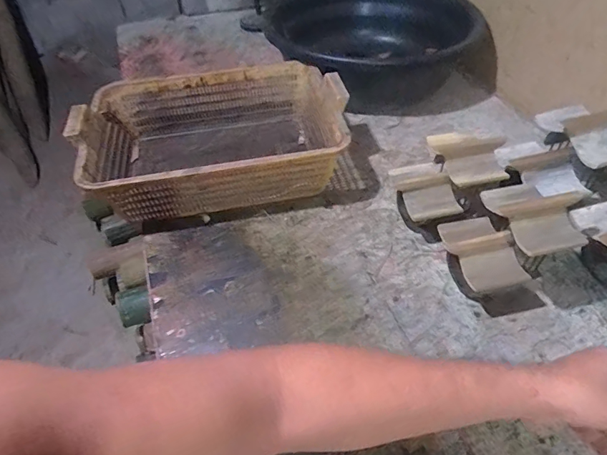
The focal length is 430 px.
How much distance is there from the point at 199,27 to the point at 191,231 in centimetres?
76.9

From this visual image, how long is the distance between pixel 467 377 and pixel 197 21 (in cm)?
115.0

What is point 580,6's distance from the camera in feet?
2.40

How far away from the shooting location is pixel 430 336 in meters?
0.55

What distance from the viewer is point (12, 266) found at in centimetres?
116.8

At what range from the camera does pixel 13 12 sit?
1371 millimetres

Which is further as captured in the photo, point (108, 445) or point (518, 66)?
point (518, 66)

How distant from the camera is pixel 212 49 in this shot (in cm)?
112.6

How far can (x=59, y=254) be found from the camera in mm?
1174

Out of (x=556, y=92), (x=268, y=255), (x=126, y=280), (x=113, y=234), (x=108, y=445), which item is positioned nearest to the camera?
(x=108, y=445)

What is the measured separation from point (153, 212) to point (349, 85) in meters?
0.43

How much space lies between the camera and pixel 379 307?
57.5cm

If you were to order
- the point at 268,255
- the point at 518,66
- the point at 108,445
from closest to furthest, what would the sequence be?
the point at 108,445 → the point at 268,255 → the point at 518,66

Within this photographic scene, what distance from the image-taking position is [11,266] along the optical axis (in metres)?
1.17

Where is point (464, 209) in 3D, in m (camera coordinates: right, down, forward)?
(0.219, -0.025, 0.586)

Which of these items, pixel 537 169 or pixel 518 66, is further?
pixel 518 66

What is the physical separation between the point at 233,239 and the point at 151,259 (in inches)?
4.68

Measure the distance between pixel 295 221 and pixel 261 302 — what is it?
0.14 metres

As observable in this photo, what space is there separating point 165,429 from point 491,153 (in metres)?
0.56

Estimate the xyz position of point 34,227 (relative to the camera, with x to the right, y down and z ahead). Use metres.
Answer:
(-0.776, -0.001, 1.239)

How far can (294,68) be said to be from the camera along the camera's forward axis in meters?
0.78

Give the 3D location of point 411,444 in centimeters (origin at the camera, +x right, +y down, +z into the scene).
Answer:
(11.0, 22.2, 43.9)

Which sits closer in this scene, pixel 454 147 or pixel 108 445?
pixel 108 445
